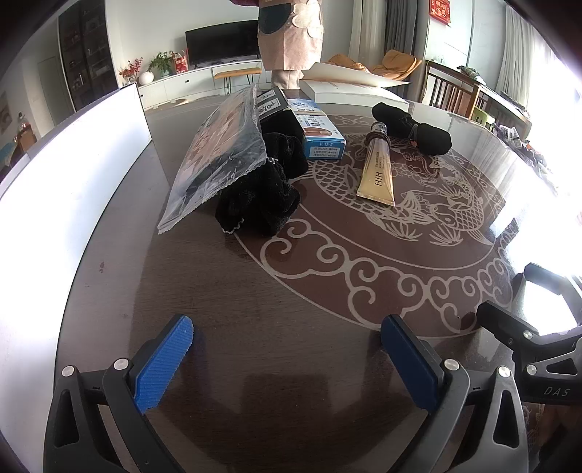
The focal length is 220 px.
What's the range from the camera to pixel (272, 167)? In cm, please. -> 12.9
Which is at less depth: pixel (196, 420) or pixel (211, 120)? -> pixel (196, 420)
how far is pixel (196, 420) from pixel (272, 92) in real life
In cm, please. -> 29.8
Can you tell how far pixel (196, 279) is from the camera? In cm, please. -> 13.2
